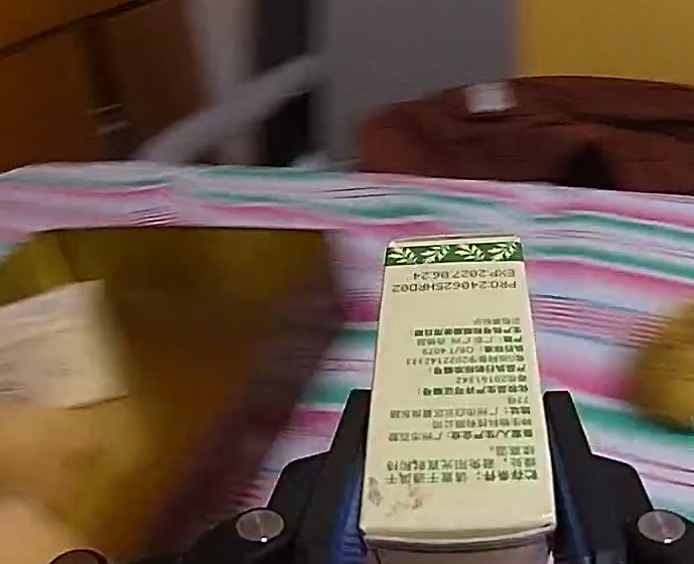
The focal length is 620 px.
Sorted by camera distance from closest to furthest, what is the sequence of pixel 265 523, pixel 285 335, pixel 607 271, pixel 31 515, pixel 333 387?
pixel 265 523, pixel 31 515, pixel 285 335, pixel 333 387, pixel 607 271

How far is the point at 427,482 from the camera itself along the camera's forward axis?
92 millimetres

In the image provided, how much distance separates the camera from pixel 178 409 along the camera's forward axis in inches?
12.58

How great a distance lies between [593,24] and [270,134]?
0.668 m

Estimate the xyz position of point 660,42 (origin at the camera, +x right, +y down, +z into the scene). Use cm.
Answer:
(46.1, -36.0, 79.0)

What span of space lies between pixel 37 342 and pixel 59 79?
101.8cm

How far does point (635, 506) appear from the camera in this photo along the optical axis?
0.081m

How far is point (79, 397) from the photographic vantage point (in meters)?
0.331

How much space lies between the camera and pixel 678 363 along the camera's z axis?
21.8 centimetres

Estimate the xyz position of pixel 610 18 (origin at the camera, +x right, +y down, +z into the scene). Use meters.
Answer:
(0.390, -0.401, 0.814)

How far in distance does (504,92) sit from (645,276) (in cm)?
62.8

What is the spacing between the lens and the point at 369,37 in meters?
1.016

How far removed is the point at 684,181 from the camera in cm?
73.6

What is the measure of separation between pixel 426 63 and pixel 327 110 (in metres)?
0.212

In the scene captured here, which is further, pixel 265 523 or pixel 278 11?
pixel 278 11

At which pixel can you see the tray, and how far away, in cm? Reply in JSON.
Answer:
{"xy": [211, 336], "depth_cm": 37.1}

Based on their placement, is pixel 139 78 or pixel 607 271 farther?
pixel 139 78

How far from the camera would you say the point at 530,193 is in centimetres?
46.3
